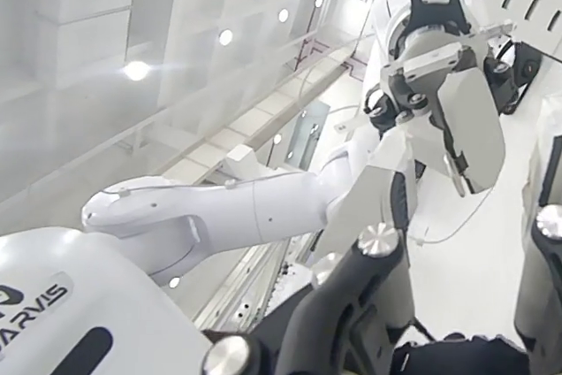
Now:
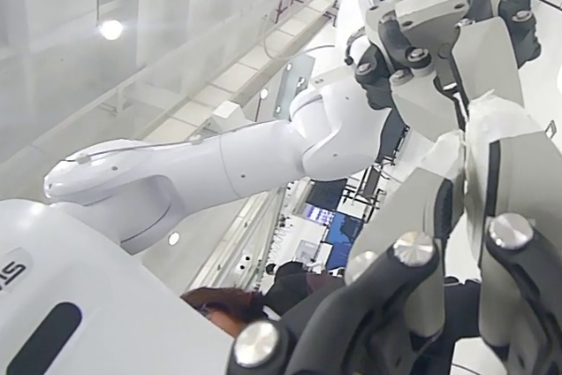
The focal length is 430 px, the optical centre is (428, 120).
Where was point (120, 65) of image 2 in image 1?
[141, 105]
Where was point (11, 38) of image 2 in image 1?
[40, 73]
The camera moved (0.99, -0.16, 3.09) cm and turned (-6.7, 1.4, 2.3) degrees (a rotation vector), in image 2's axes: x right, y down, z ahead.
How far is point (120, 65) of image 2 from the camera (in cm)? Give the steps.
Match in image 1: (141, 105)
Lens distortion: too large to triangulate
Depth ≈ 419.8 cm
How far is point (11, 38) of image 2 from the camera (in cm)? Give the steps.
Match in image 1: (40, 73)
Lens distortion: too large to triangulate
Depth ≈ 309.2 cm
